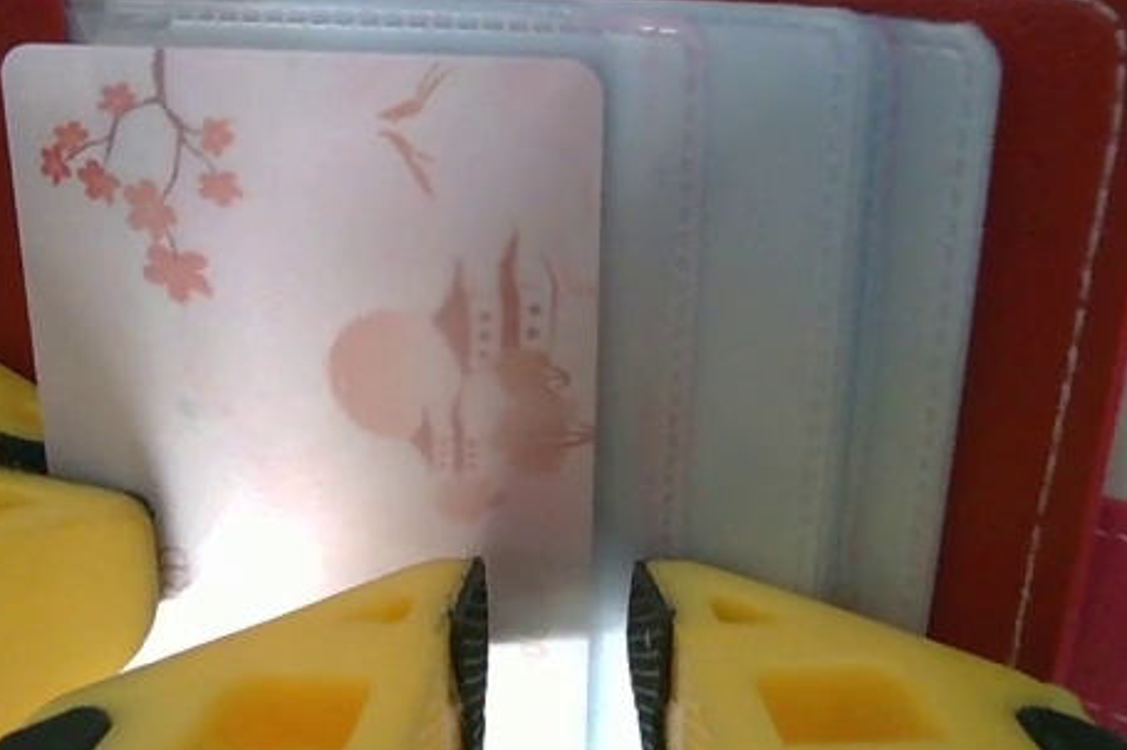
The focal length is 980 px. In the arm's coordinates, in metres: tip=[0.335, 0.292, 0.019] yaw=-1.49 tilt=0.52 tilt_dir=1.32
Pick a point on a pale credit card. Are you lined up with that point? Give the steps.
Pale credit card: pixel (313, 303)
Going straight down, the gripper lands at: (566, 606)
Gap right in the picture ≈ -0.023 m
Gap up in the picture ≈ 0.029 m
Picture right, in the arm's axes = (cos(yaw), sin(yaw)) = (cos(-1.49), sin(-1.49)) = (0.081, -0.997)
Picture up, in the arm's axes = (-sin(yaw), cos(yaw)) = (0.997, 0.081)
Move = gap right × picture right + gap up × picture up = -0.023 × (0.081, -0.997) + 0.029 × (0.997, 0.081) = (0.027, 0.025) m
Goal = tip + move = (0.335, 0.292) + (0.027, 0.025) = (0.362, 0.317) m
Length of the move = √(0.027² + 0.025²) = 0.037 m
Lined up (within 0.02 m)? 0.037 ≥ 0.02, so no
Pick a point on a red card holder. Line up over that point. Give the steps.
Red card holder: pixel (1056, 253)
Going straight down, the gripper lands at: (566, 606)
Gap right in the picture ≈ 0.036 m
Gap up in the picture ≈ 0.039 m
Picture right, in the arm's axes = (cos(yaw), sin(yaw)) = (cos(-1.49), sin(-1.49)) = (0.081, -0.997)
Picture up, in the arm's axes = (-sin(yaw), cos(yaw)) = (0.997, 0.081)
Move = gap right × picture right + gap up × picture up = 0.036 × (0.081, -0.997) + 0.039 × (0.997, 0.081) = (0.042, -0.033) m
Goal = tip + move = (0.335, 0.292) + (0.042, -0.033) = (0.377, 0.259) m
Length of the move = √(0.042² + (-0.033)²) = 0.053 m
Lined up before moving (within 0.02 m)? 0.053 ≥ 0.02, so no
